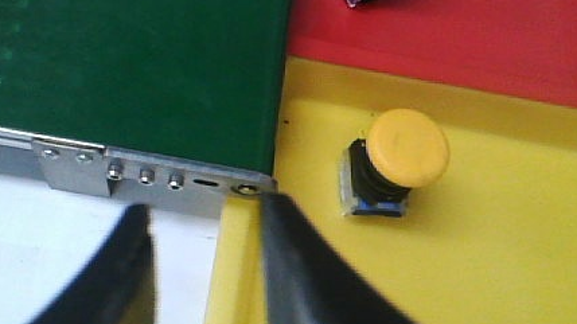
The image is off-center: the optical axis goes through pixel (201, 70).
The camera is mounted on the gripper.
Position of the yellow button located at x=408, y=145 w.r.t. the fingertips, camera axes x right, y down, z forward, in centimetres. -> [9.2, 0.3, 19.0]
